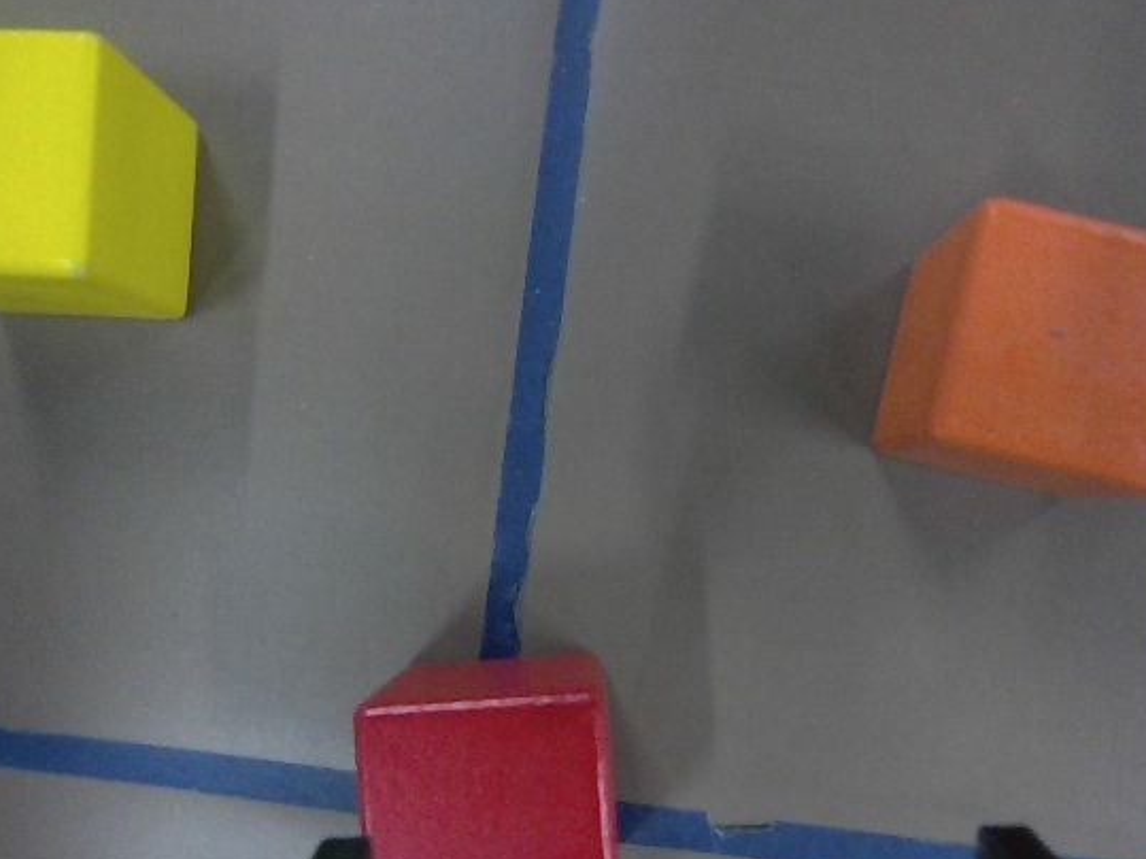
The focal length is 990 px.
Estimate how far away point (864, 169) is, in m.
0.239
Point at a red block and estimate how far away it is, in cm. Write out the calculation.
Pixel: (485, 753)
Edge pixels: (363, 813), (613, 796)
Span in pixels = sqrt((613 - 363)^2 + (813 - 796)^2) = 251 px
True span: about 4.9 cm
Distance from the camera = focal length * true span / span in pixels = 990 * 4.9 / 251 = 19.3 cm
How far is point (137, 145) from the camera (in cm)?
20.9
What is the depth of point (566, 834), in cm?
19.2
